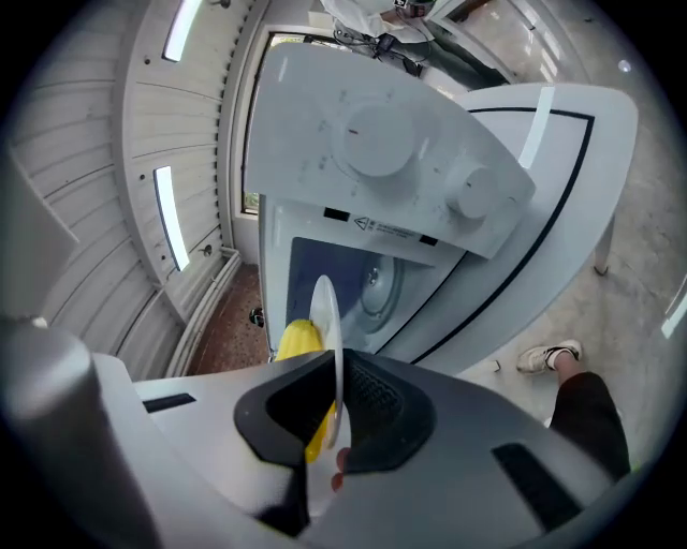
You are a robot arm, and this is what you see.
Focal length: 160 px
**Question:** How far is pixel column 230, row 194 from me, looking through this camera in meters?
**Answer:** around 2.58 m

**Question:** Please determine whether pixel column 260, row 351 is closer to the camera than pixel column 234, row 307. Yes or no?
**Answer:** yes

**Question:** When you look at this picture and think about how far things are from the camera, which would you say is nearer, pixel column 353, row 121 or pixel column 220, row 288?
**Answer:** pixel column 353, row 121

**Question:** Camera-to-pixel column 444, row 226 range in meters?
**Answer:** around 0.12 m

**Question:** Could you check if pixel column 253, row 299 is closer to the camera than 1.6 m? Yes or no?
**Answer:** no

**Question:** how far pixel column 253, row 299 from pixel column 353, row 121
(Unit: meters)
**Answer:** around 3.43 m

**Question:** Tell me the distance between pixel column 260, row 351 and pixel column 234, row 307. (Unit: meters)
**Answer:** around 1.04 m

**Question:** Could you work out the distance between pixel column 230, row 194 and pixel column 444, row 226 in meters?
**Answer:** around 3.65 m

